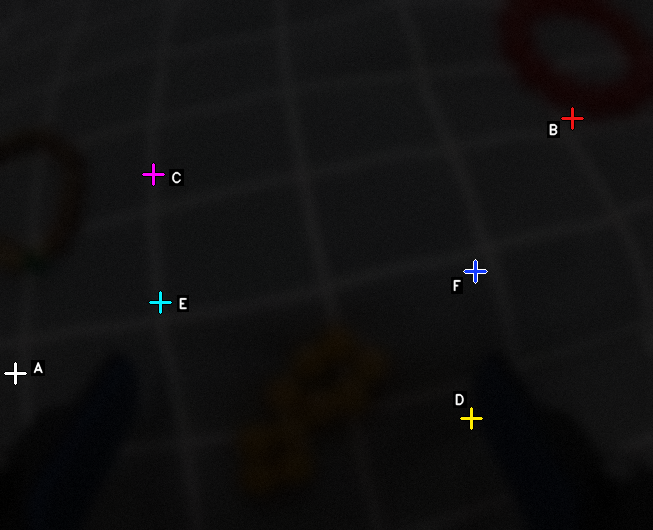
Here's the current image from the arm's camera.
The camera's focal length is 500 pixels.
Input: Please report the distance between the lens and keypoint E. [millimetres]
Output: 146 mm
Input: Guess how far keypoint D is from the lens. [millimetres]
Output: 133 mm
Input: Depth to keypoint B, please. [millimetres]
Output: 166 mm
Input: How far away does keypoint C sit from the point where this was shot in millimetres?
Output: 162 mm
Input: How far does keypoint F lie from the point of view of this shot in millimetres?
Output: 145 mm
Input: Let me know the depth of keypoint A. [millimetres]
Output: 138 mm
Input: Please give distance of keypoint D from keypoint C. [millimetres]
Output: 127 mm
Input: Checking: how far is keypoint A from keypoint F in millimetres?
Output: 148 mm
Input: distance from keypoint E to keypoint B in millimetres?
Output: 158 mm
